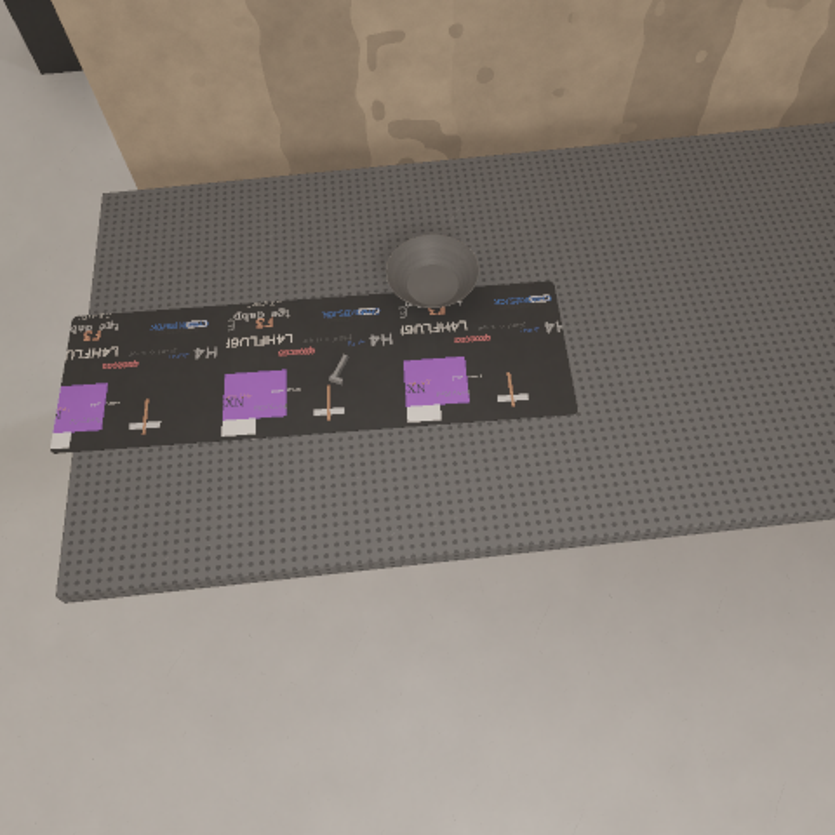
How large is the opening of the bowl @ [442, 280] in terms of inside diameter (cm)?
11.8

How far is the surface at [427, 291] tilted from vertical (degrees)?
90

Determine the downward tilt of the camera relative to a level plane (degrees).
61

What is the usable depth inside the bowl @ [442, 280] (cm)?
3.0

